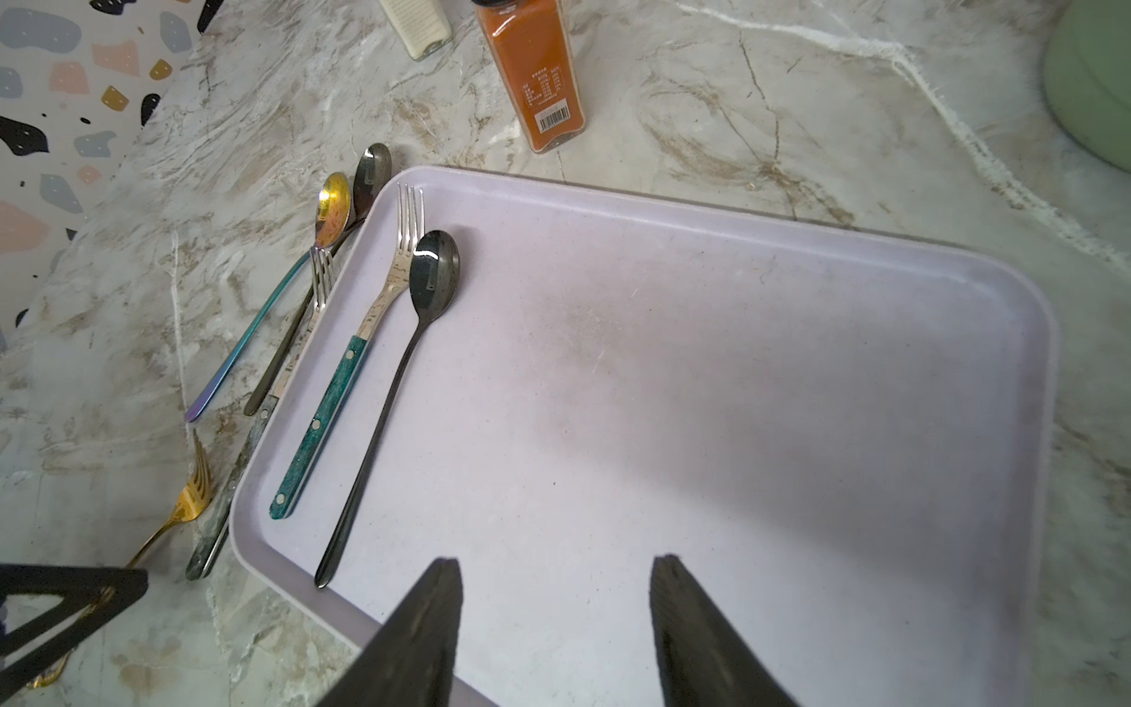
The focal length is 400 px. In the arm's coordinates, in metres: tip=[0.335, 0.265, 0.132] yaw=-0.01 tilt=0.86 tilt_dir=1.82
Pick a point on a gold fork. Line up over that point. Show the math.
Gold fork: pixel (194, 499)
Going straight down, the gripper lands at: (622, 544)
Error right in the image ≈ -0.293 m
Error up in the image ≈ 0.017 m
Image right, in the arm's axes = (cos(yaw), sin(yaw)) = (cos(-0.01), sin(-0.01)) = (1.000, -0.010)
Image up, in the arm's axes = (-sin(yaw), cos(yaw)) = (0.010, 1.000)
Move = error right × image right + error up × image up = -0.293 × (1.000, -0.010) + 0.017 × (0.010, 1.000) = (-0.293, 0.020) m
New position = tip + move = (0.335, 0.265) + (-0.293, 0.020) = (0.042, 0.285) m
Length of the move = √((-0.293)² + 0.020²) = 0.294 m
Already lined up (within 0.02 m)? 0.294 ≥ 0.02, so no
